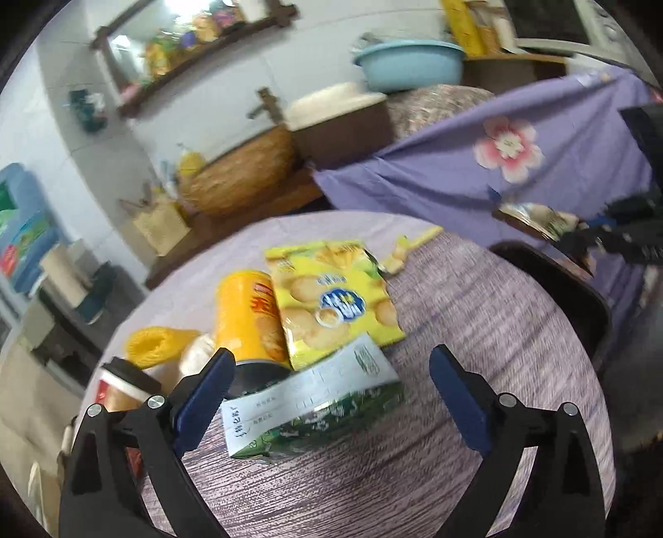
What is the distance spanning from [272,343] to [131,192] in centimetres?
84.4

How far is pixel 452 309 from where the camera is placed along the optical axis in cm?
20.0

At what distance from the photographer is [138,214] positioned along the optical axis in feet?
1.904

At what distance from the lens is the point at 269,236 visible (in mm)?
419

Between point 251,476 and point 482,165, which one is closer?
point 251,476

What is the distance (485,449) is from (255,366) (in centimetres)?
14.4

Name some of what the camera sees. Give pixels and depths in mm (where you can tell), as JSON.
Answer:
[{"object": "yellow chip canister", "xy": [248, 314], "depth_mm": 195}, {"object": "table", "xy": [476, 331], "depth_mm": 176}, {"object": "bin", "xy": [580, 298]}, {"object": "red paper cup", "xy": [120, 385]}, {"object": "yellow biscuit bag", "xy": [331, 301], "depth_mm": 207}]

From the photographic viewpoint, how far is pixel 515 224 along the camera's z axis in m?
0.187

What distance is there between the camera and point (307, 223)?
403mm

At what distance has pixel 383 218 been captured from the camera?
1.107 ft

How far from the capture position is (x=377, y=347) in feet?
0.506

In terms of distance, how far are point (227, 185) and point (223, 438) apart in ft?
1.725

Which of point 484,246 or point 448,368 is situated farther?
point 484,246

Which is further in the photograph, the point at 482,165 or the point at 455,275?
the point at 482,165

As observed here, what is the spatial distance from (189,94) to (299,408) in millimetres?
1062

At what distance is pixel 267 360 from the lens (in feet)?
0.537

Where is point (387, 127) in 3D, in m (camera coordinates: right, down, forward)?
(0.121, -0.334, 0.487)

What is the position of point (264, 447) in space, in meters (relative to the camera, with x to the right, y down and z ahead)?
(-0.042, 0.105, 0.126)
